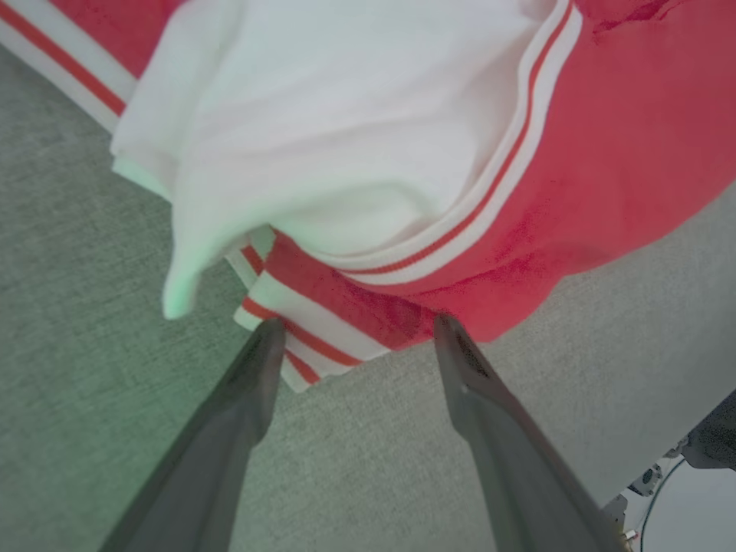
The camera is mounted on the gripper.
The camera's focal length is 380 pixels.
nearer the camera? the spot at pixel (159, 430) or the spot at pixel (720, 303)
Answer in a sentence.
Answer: Depth-wise, of the spot at pixel (159, 430) and the spot at pixel (720, 303), the nearer is the spot at pixel (159, 430).
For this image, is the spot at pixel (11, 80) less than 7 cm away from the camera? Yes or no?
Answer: no
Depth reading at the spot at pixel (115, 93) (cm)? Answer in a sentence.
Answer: The distance from the camera to the spot at pixel (115, 93) comes out to 9.2 cm.
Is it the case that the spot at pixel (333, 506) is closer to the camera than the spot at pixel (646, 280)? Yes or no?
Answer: yes
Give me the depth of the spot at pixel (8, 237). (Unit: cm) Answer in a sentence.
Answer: The spot at pixel (8, 237) lies at roughly 9.1 cm from the camera.
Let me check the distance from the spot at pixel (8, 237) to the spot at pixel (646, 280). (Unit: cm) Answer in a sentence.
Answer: The segment joining the spot at pixel (8, 237) and the spot at pixel (646, 280) has a length of 23.6 cm.
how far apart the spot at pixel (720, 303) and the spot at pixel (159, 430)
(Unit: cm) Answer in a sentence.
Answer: Measured point to point, the spot at pixel (720, 303) and the spot at pixel (159, 430) are 27.2 cm apart.
